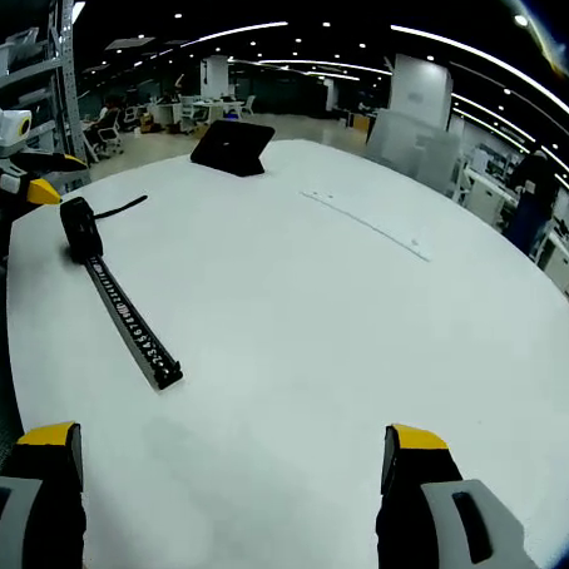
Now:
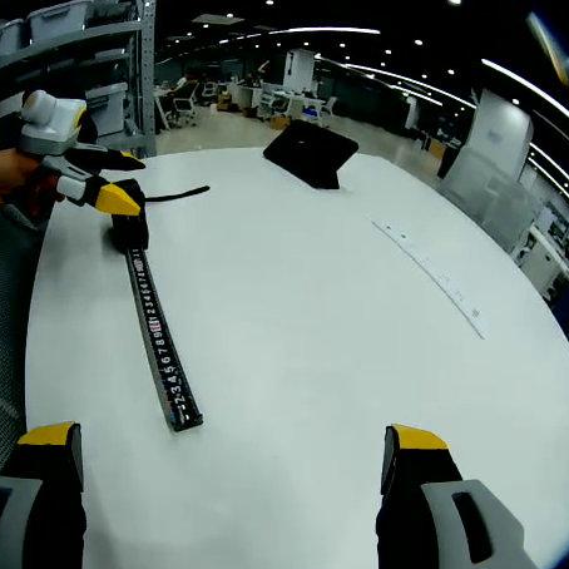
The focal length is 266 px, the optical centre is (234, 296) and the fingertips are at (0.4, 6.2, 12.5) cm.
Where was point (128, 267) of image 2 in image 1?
[89, 273]
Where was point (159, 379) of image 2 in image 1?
[145, 362]
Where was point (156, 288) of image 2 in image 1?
[118, 283]
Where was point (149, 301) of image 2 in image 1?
[117, 297]
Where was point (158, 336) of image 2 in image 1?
[134, 327]
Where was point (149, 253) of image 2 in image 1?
[106, 258]
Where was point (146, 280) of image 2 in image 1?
[107, 279]
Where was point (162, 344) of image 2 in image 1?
[140, 333]
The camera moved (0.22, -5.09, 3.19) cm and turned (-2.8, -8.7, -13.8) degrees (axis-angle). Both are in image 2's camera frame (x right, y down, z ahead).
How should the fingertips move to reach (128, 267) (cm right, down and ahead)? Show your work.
Match in image 1: (89, 273)
Lens distortion: too large to triangulate
Estimated depth ≈ 31.3 cm
Right of the camera ≈ -13.2 cm
Down from the camera ≈ -3.6 cm
Offset = (right, down, depth) - fingertips = (-13.2, -3.6, 31.3) - (0.4, 6.2, 12.5) = (-13.6, -9.8, 18.8) cm
Between the fingers? no
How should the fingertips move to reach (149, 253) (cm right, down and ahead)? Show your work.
Match in image 1: (106, 258)
Lens distortion: too large to triangulate
Estimated depth ≈ 33.2 cm
Right of the camera ≈ -11.0 cm
Down from the camera ≈ -5.5 cm
Offset = (right, down, depth) - fingertips = (-11.0, -5.5, 33.2) - (0.4, 6.2, 12.5) = (-11.4, -11.7, 20.7) cm
Between the fingers? no
